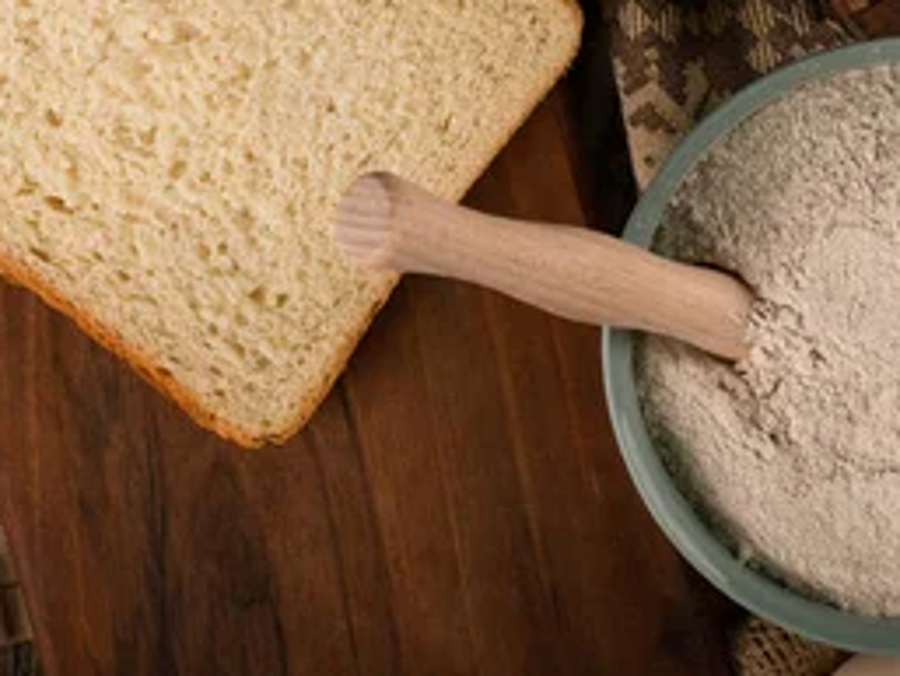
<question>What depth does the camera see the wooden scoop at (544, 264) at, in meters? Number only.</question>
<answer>0.626</answer>
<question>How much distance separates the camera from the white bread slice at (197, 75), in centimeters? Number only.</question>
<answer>71.0</answer>
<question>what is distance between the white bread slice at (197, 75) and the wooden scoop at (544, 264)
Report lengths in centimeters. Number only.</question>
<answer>11.7</answer>
